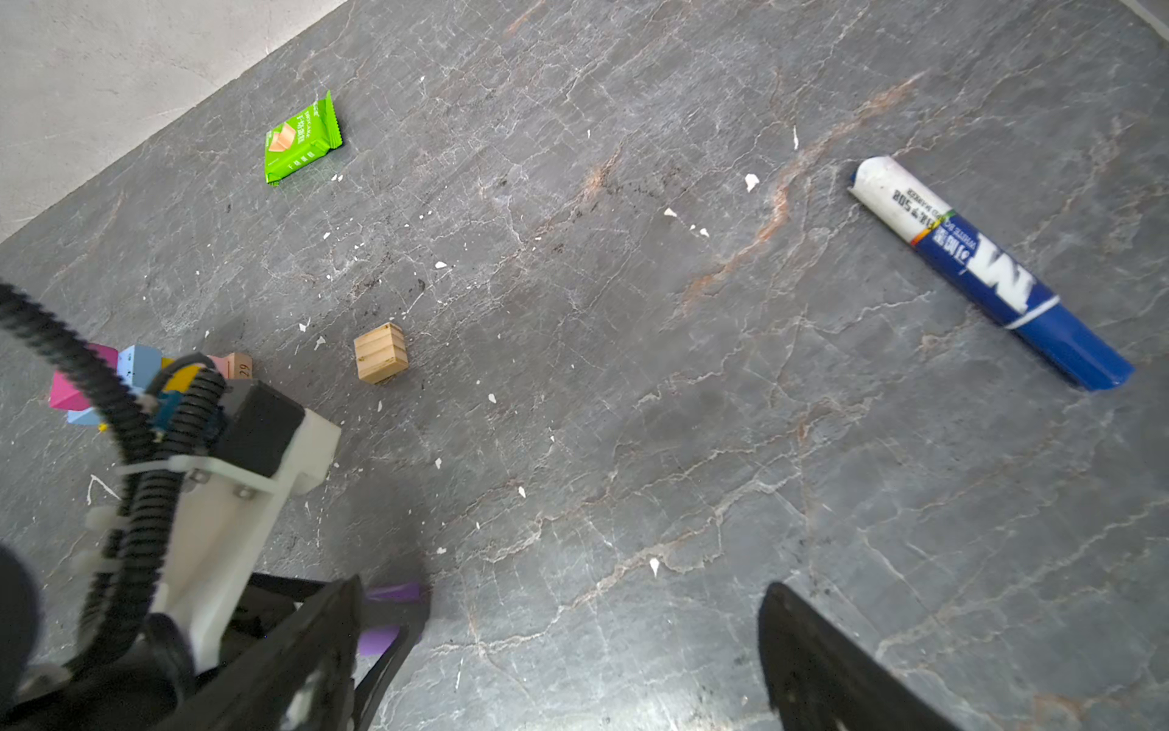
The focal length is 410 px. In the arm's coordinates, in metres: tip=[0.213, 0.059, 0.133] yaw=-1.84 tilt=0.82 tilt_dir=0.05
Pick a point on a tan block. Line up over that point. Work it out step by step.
Tan block: at (379, 348)
Where the gripper would land: (634, 545)
Gap right in the picture ≈ -0.161 m
Gap up in the picture ≈ 0.113 m
Picture right, in the arm's axes = (cos(yaw), sin(yaw)) = (cos(-1.84), sin(-1.84)) = (-0.266, -0.964)
Picture up, in the arm's axes = (-sin(yaw), cos(yaw)) = (0.964, -0.266)
Move = gap right * picture right + gap up * picture up = -0.161 * (-0.266, -0.964) + 0.113 * (0.964, -0.266) = (0.152, 0.125) m
Goal = tip + move = (0.213, 0.059) + (0.152, 0.125) = (0.365, 0.184) m
Length of the move = sqrt(0.152^2 + 0.125^2) = 0.197 m
Lined up already (within 0.02 m)? 0.197 >= 0.02, so no
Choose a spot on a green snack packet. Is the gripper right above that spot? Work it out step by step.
Green snack packet: at (302, 141)
Where the gripper would land: (634, 545)
Gap right in the picture ≈ -0.269 m
Gap up in the picture ≈ 0.305 m
Picture right, in the arm's axes = (cos(yaw), sin(yaw)) = (cos(-1.84), sin(-1.84)) = (-0.266, -0.964)
Picture up, in the arm's axes = (-sin(yaw), cos(yaw)) = (0.964, -0.266)
Move = gap right * picture right + gap up * picture up = -0.269 * (-0.266, -0.964) + 0.305 * (0.964, -0.266) = (0.366, 0.178) m
Goal = tip + move = (0.213, 0.059) + (0.366, 0.178) = (0.579, 0.237) m
Length of the move = sqrt(0.366^2 + 0.178^2) = 0.407 m
Lined up (within 0.02 m)? 0.407 >= 0.02, so no
